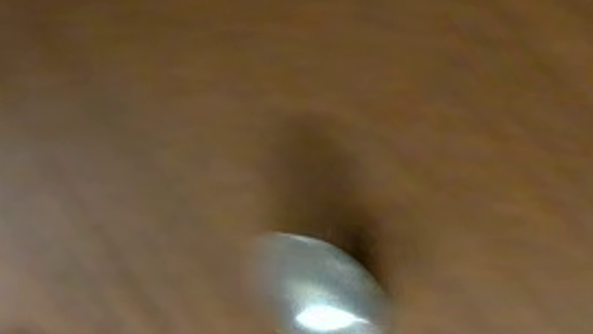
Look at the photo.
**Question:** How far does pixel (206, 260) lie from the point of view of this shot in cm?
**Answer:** 20.3 centimeters

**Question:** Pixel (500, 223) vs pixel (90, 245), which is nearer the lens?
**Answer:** pixel (500, 223)

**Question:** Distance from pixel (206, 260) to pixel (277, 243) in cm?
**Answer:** 2.2 centimeters

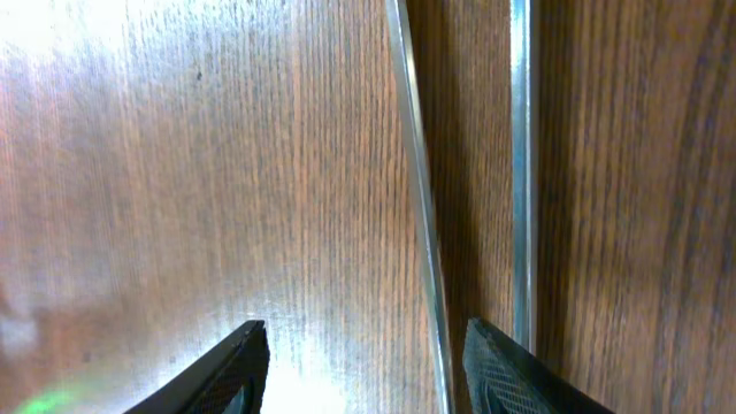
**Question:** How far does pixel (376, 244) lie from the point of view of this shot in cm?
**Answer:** 12.3 centimeters

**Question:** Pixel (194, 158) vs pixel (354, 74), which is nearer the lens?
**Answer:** pixel (354, 74)

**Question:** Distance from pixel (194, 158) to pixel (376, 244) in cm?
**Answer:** 7.8 centimeters

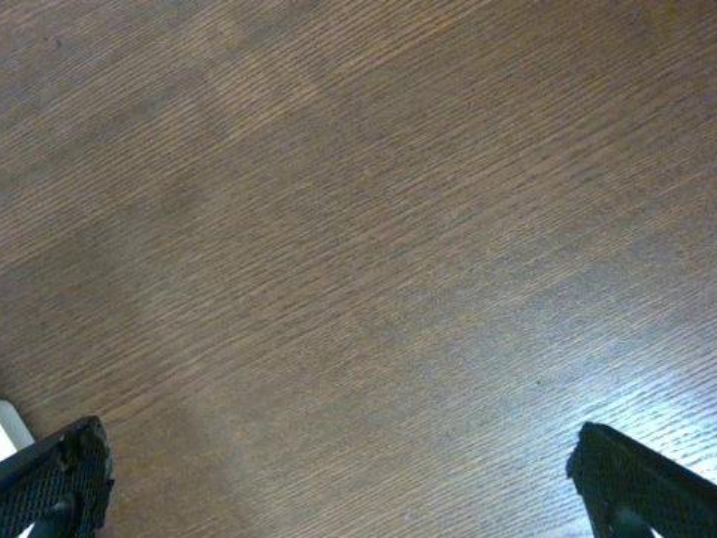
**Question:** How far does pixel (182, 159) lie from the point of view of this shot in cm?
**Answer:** 24.5 centimeters

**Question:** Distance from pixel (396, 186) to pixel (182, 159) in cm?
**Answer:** 11.0 centimeters

